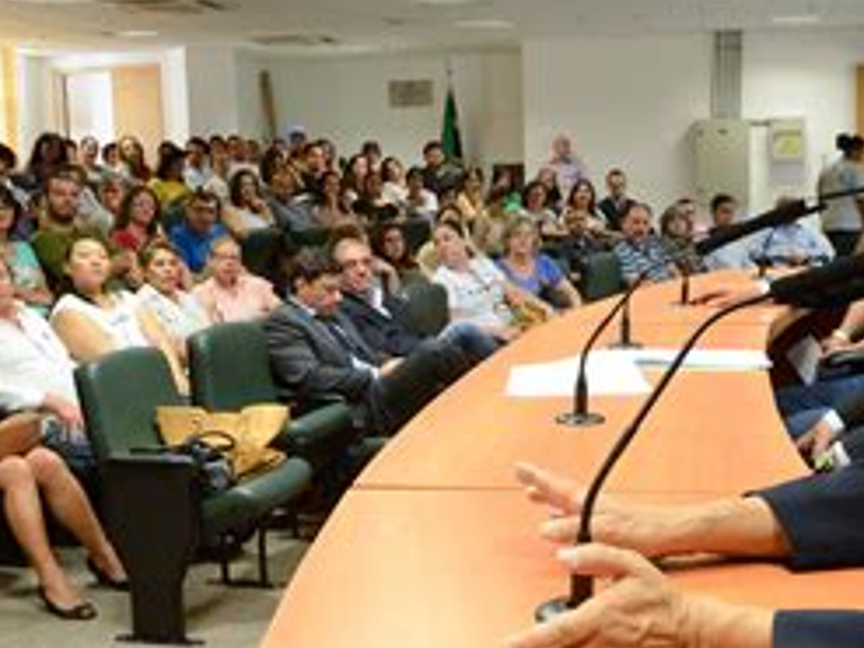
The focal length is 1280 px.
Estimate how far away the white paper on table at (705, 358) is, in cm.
327.7
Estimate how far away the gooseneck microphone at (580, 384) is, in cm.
240.7
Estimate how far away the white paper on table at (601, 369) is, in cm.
295.3
